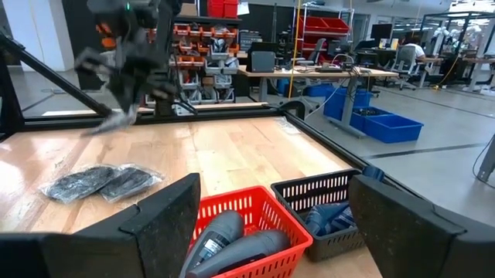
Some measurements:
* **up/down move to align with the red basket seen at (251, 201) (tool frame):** down: 13 centimetres
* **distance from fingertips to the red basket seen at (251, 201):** 22 centimetres
